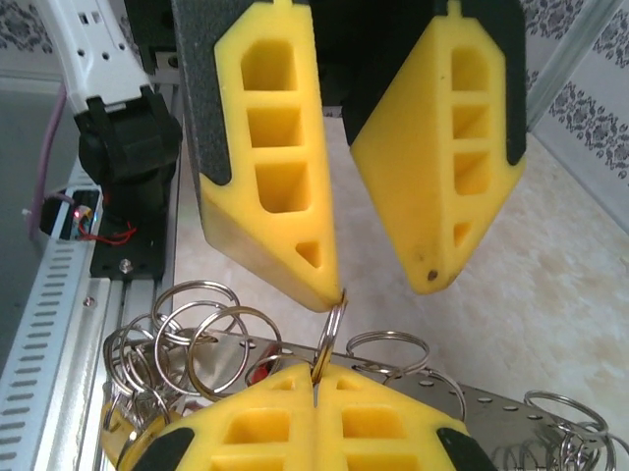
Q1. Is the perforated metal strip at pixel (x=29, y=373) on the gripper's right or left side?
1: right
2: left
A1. 2

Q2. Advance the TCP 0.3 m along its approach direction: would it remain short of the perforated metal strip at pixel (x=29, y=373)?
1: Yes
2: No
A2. 2

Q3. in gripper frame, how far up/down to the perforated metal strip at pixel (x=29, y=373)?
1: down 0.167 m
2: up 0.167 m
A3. 1

